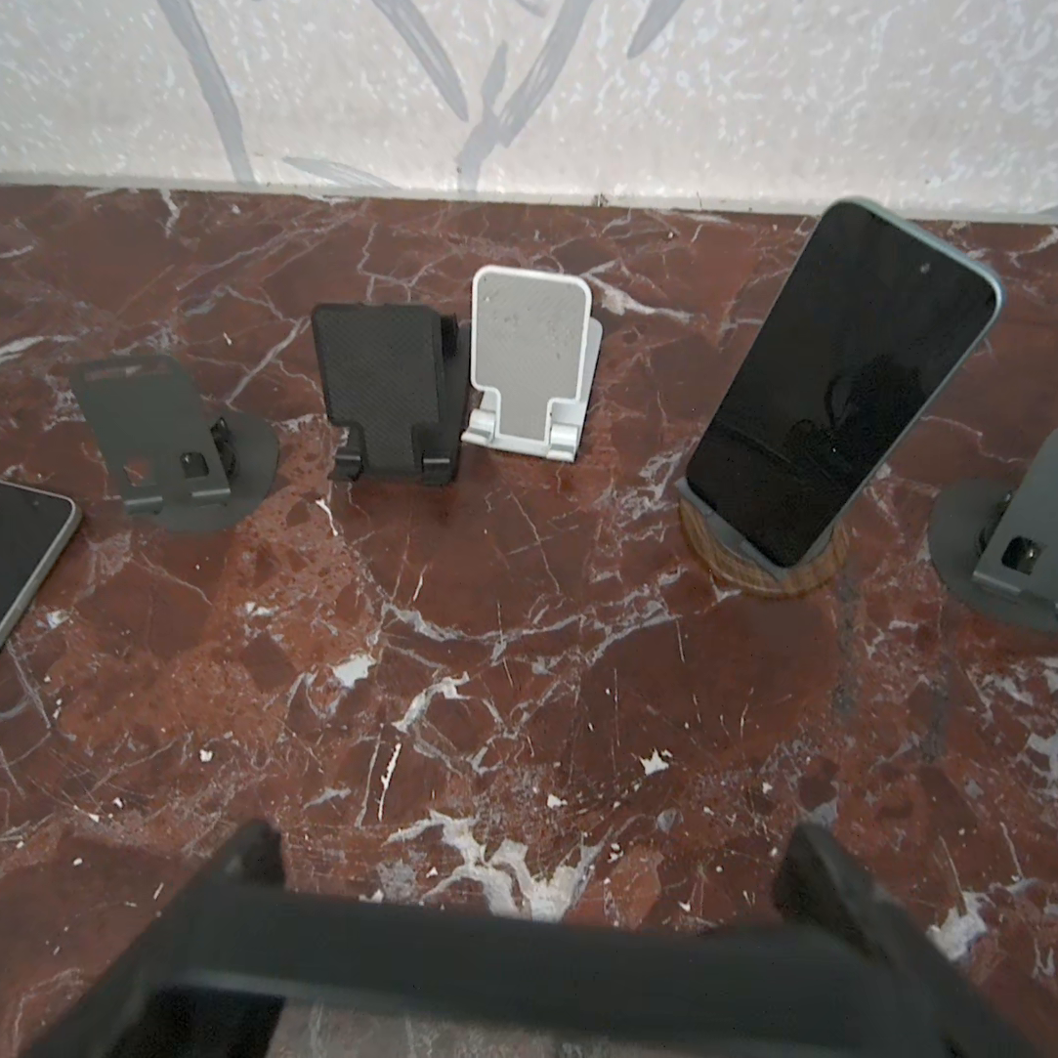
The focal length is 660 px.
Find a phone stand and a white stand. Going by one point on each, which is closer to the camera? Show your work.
Phone stand: at (1039, 555), depth ≈ 31.3 cm
White stand: at (531, 311), depth ≈ 36.0 cm
Compare the depths: 31.3 < 36.0
Closer: phone stand
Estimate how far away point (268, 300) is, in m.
0.492
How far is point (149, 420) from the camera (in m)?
0.343
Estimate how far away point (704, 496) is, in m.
0.336
